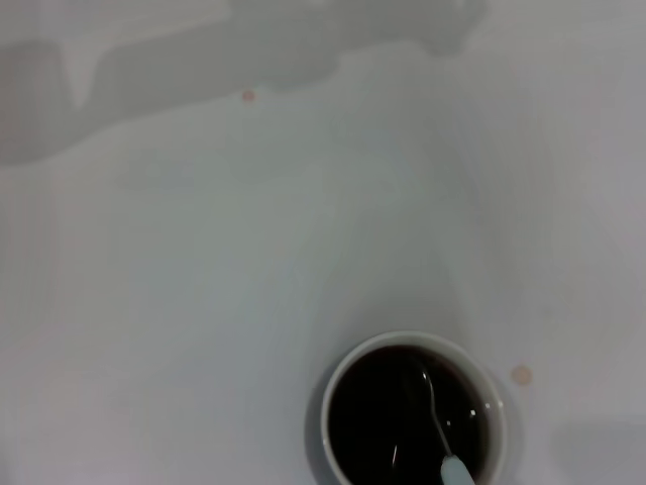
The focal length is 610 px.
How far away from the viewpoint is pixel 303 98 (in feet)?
1.36

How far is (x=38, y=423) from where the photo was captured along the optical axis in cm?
33.2

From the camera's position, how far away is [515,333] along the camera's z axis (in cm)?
36.2

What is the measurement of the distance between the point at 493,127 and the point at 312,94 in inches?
4.87

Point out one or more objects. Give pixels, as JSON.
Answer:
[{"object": "spoon", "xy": [456, 472]}, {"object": "cup", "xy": [325, 408]}]

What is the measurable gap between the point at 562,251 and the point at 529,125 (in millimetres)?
90

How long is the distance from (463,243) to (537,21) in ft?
0.61

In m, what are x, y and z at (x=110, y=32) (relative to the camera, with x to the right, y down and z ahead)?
(-0.151, -0.145, 0.425)

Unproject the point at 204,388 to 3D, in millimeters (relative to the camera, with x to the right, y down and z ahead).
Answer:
(-70, 81, 342)

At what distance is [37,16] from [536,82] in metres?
0.35

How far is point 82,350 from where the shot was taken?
13.65 inches

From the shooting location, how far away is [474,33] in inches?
17.32

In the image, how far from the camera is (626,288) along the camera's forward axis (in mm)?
376

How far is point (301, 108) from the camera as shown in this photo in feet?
1.35

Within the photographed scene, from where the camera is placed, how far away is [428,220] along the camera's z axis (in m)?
0.39
